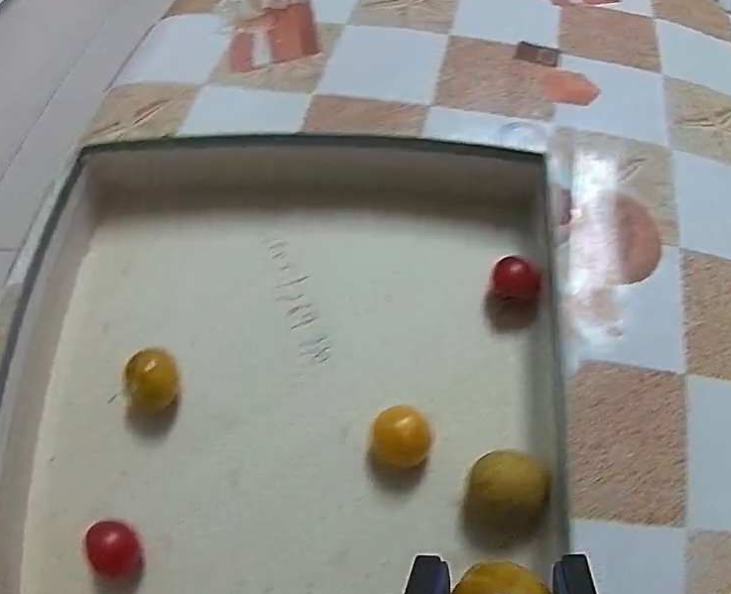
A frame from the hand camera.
3D distance between the surface at (37, 533) and the surface at (714, 272): 32 cm.
lens-to-surface at (325, 300) distance: 25 cm.
the surface at (37, 533) depth value: 21 cm.
the surface at (482, 418) range from camera: 22 cm.
closer to viewer the surface at (605, 575) vs the surface at (629, 327): The surface at (605, 575).
camera-to-surface at (546, 573) distance: 19 cm.
